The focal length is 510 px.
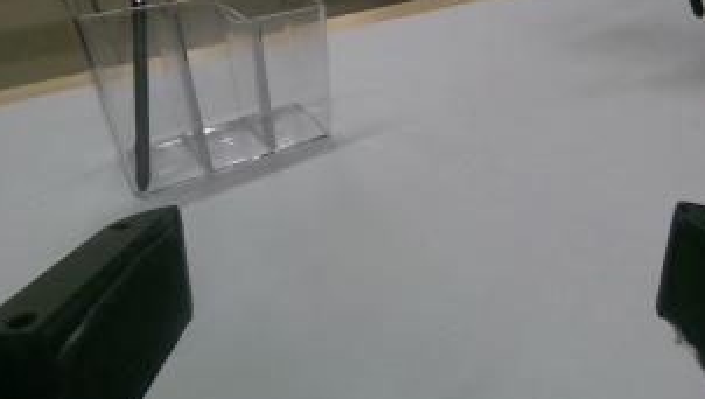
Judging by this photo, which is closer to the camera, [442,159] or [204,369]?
[204,369]

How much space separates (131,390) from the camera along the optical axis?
0.240 feet

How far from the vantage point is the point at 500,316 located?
0.702 ft

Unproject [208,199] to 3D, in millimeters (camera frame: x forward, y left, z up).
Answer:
(288, 80, 0)

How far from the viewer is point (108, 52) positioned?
0.794ft

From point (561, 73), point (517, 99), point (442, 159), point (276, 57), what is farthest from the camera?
point (561, 73)

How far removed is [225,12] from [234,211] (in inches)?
4.06

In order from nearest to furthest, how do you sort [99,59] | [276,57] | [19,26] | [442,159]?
[99,59] < [276,57] < [442,159] < [19,26]

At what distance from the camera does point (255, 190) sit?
29.3 centimetres

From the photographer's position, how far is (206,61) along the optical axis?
0.266 metres

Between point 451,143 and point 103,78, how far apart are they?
0.202 m

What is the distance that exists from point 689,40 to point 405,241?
398 mm

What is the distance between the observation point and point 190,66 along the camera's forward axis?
0.263 m

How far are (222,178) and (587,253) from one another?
0.205m

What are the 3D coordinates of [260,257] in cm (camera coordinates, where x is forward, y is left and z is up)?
(24.8, 4.4, -2.8)

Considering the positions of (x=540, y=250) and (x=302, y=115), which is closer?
(x=540, y=250)

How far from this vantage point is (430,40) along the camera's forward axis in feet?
1.565

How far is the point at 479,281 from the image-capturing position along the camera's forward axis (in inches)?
9.08

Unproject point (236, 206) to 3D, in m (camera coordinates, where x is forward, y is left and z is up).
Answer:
(0.282, 0.063, -0.004)

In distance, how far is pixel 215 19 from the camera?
0.257 metres

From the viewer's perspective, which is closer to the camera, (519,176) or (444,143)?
(519,176)

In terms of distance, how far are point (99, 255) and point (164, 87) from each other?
0.685 ft
